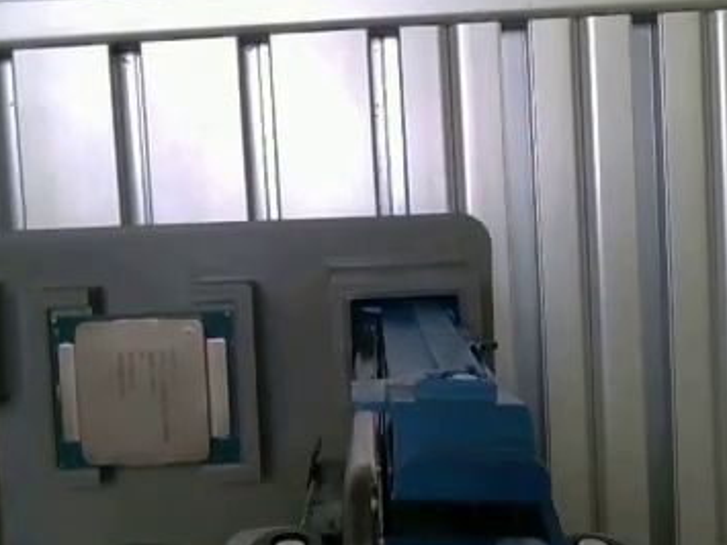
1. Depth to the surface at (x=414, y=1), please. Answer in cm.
24.0
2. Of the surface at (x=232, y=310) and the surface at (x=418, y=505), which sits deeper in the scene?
surface at (x=232, y=310)
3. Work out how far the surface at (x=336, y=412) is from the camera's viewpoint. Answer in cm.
24.2
